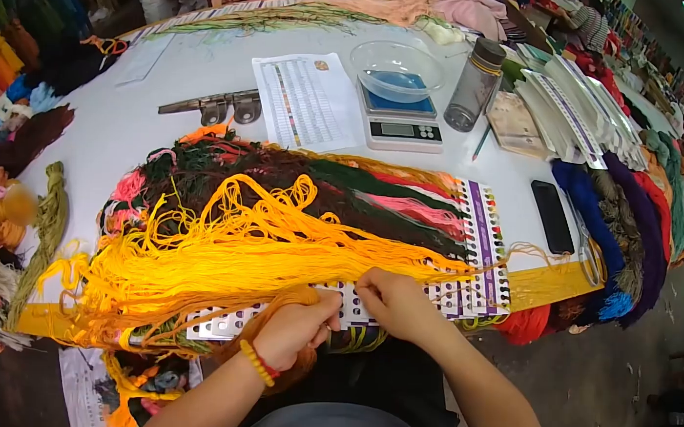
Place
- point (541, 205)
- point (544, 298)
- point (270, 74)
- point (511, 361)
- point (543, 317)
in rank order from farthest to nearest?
1. point (511, 361)
2. point (543, 317)
3. point (270, 74)
4. point (541, 205)
5. point (544, 298)

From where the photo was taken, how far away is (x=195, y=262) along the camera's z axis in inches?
14.24

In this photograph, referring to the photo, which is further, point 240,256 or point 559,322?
point 559,322

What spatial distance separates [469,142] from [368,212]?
32.7cm

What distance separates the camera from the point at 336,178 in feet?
1.505

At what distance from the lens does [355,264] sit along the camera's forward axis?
15.65 inches

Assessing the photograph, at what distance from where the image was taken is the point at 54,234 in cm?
38.3

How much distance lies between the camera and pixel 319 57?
66.5cm

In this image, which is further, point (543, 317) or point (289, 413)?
point (543, 317)

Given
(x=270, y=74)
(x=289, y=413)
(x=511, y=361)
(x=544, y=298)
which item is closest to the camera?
(x=289, y=413)

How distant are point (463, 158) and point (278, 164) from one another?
14.41 inches

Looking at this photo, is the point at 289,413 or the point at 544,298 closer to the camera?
the point at 289,413

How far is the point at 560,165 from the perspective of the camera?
0.569m

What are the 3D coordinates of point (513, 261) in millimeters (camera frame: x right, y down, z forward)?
(306, 73, 467)

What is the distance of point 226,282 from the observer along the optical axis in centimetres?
36.1

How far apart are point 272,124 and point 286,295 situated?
14.11 inches

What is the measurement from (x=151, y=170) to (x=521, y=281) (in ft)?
2.164

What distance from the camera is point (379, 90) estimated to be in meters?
0.579

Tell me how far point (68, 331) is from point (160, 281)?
0.235 m

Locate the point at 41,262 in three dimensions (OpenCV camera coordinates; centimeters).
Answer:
(-57.4, 6.8, 35.7)

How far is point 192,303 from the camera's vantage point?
34.5cm

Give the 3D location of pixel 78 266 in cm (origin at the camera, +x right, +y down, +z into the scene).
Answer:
(-47.0, 7.8, 38.1)

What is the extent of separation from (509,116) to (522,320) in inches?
21.17
